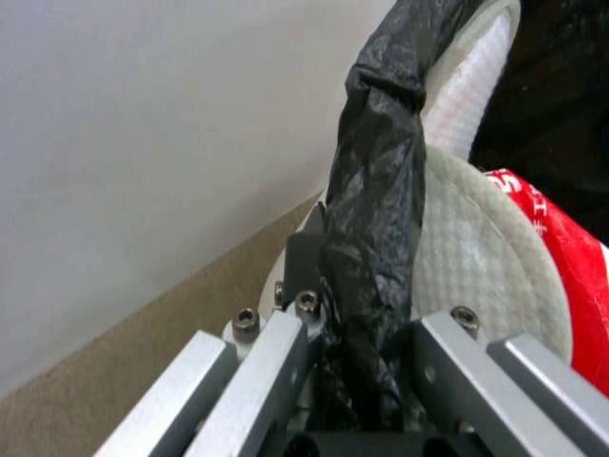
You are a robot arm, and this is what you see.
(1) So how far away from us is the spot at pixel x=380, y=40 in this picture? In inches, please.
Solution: The depth is 4.3 inches.
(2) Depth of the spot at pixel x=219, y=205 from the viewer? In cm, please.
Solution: Close to 39.5 centimeters.
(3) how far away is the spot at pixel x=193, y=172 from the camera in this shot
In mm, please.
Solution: 348 millimeters from the camera.
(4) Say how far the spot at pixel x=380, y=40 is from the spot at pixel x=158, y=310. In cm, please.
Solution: Estimated: 37.9 centimeters.
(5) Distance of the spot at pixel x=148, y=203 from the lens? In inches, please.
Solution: Close to 13.0 inches.
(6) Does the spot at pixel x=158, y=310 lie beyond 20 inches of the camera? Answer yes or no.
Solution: No
